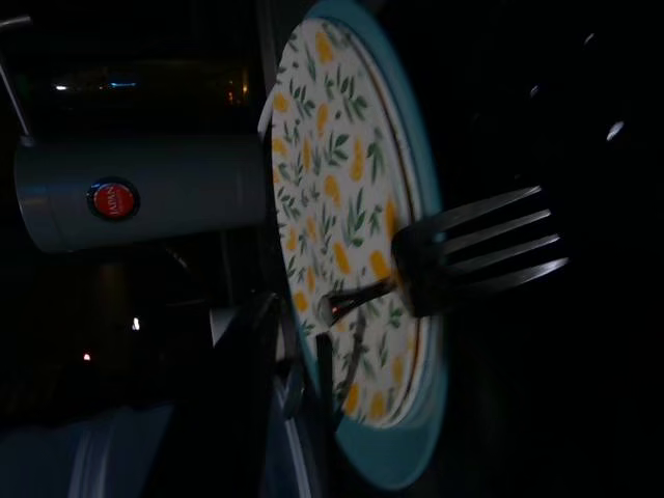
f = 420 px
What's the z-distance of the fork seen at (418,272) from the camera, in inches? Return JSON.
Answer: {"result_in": 4.3}
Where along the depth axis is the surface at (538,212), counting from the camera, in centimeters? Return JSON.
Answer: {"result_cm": 9.6}
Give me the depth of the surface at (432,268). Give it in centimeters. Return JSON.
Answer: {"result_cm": 10.6}
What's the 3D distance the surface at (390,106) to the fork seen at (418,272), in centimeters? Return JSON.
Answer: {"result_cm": 5.4}
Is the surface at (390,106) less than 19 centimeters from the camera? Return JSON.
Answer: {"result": true}
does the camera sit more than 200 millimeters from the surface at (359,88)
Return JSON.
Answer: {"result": false}
